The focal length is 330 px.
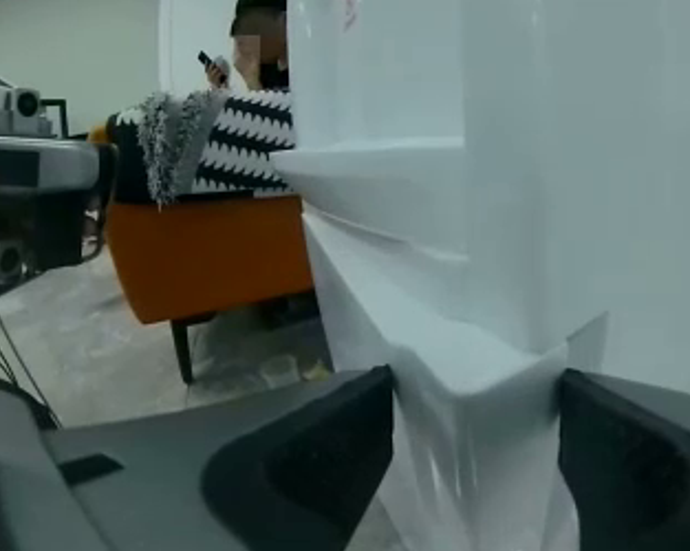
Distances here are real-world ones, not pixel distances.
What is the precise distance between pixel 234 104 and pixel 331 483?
25.61 inches

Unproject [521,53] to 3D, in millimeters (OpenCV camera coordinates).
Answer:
(41, -56, 63)

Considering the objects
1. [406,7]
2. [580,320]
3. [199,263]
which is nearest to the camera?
[580,320]

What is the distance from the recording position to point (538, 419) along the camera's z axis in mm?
82

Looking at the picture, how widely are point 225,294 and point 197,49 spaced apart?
265.5 cm

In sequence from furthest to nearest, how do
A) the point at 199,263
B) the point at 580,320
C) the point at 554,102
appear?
the point at 199,263
the point at 580,320
the point at 554,102

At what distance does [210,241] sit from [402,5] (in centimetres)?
61.3

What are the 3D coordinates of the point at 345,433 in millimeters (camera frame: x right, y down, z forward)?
(-2, 39, 85)

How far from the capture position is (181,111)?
22.34 inches

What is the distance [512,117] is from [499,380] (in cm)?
7.0

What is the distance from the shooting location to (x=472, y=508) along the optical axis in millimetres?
92

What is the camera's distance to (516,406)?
7.9 centimetres

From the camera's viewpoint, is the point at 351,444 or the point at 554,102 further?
the point at 351,444

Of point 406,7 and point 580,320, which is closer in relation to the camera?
point 580,320

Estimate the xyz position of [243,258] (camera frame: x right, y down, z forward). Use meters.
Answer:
(-0.204, -0.030, 0.711)

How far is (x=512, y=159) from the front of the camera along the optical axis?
2.99 inches

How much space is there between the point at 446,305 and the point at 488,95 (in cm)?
6.6

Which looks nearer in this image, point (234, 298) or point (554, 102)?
point (554, 102)

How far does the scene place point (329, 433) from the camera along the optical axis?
79 millimetres

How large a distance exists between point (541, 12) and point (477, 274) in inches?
2.81

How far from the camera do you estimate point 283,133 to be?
0.607m

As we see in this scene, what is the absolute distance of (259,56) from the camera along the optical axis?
3.389 ft

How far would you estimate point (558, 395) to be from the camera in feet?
0.267
